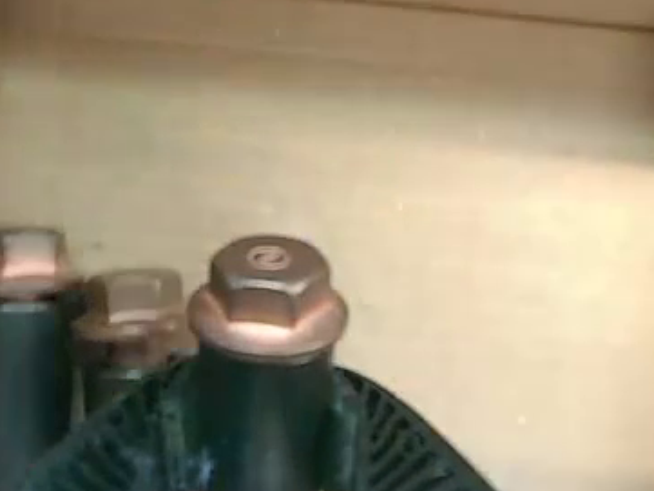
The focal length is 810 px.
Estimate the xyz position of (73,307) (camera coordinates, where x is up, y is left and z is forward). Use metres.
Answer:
(-0.010, 0.041, 0.132)

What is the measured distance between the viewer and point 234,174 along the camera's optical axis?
150 millimetres

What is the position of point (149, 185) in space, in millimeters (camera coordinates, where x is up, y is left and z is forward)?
(11, 32, 148)

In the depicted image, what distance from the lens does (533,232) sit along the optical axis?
158 millimetres

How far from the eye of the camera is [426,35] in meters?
0.154

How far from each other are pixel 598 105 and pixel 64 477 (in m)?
0.118

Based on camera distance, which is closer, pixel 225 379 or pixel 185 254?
pixel 225 379

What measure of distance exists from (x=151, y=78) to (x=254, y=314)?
64 mm

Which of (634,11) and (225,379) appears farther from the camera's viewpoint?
(634,11)

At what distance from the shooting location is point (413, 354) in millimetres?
155

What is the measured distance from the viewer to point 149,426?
107mm

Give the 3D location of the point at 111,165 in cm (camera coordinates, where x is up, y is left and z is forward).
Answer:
(1.4, 3.9, 14.7)

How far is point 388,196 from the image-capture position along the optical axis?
0.154 metres

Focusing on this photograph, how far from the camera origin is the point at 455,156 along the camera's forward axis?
15.6 cm

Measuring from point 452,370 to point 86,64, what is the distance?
8.8 centimetres

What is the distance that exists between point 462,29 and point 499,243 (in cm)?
4.1

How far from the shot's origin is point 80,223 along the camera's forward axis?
14.6 cm

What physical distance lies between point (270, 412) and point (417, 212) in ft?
0.199

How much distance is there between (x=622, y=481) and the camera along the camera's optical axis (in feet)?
0.525

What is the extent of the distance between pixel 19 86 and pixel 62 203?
0.073ft

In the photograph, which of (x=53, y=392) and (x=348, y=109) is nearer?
(x=53, y=392)

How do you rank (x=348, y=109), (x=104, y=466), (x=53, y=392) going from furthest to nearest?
1. (x=348, y=109)
2. (x=53, y=392)
3. (x=104, y=466)

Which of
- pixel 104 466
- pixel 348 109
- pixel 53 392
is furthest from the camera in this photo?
pixel 348 109
